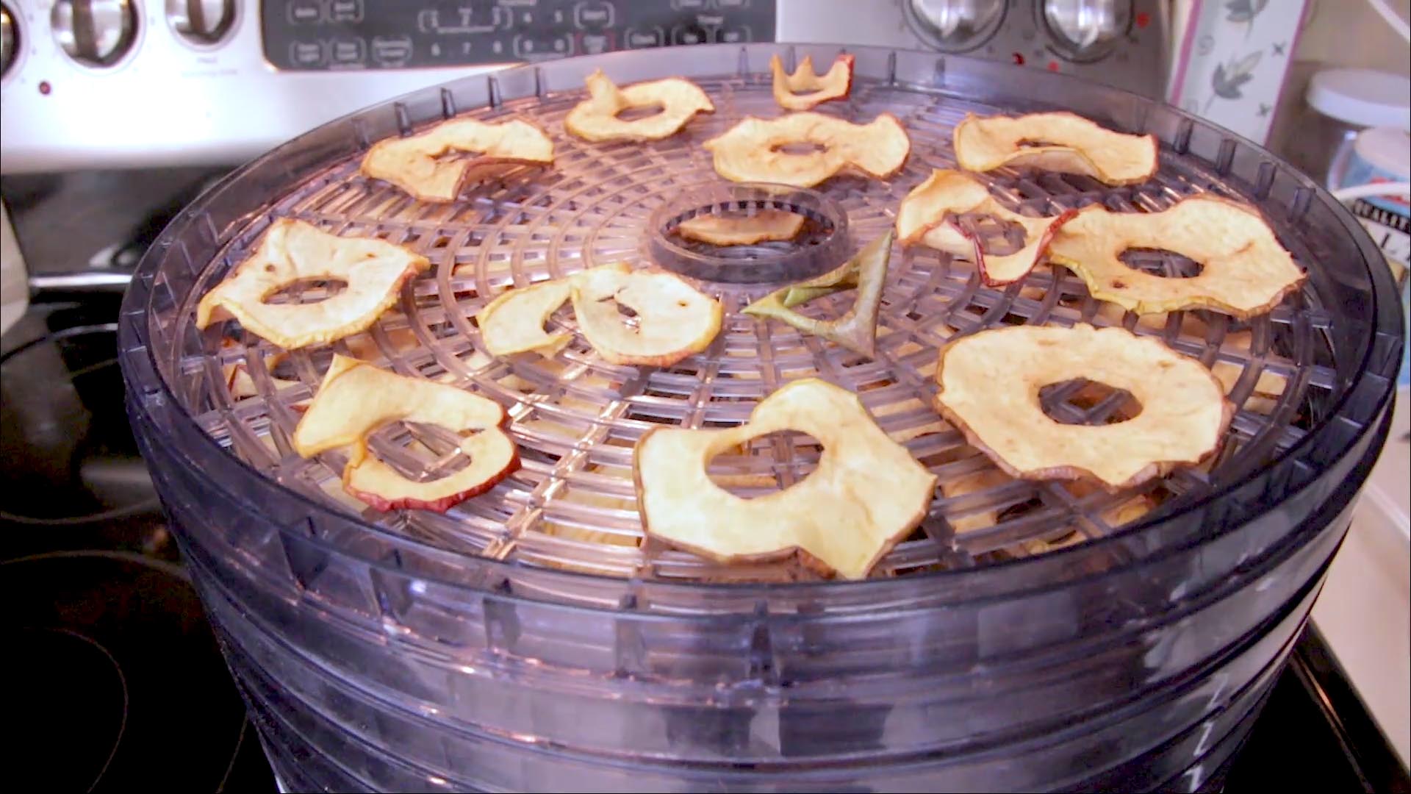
[request] Compute the depth of the plastic mesh grid located at (742,353) in camera coordinates. I need it in centimetres. Reply in plain English.
[reply] The z-distance from the camera to the plastic mesh grid located at (742,353) is 41.0 cm.
[request] Which object, the plastic mesh grid located at (742,353) or the apple chip with red peel located at (1068,450), has the longer longest side? Reply in plain English.
[reply] In reality, between the plastic mesh grid located at (742,353) and the apple chip with red peel located at (1068,450), the bigger object is the plastic mesh grid.
[request] Please report the distance between the lens and the apple chip with red peel located at (1068,450). I need it in centimetres. Reply in plain English.
[reply] The apple chip with red peel located at (1068,450) has a depth from the camera of 36.2 cm.
[request] The apple chip with red peel located at (1068,450) is how far from the plastic mesh grid located at (742,353) in centimetres? Reply in plain English.
[reply] The plastic mesh grid located at (742,353) and the apple chip with red peel located at (1068,450) are 9.6 cm apart.
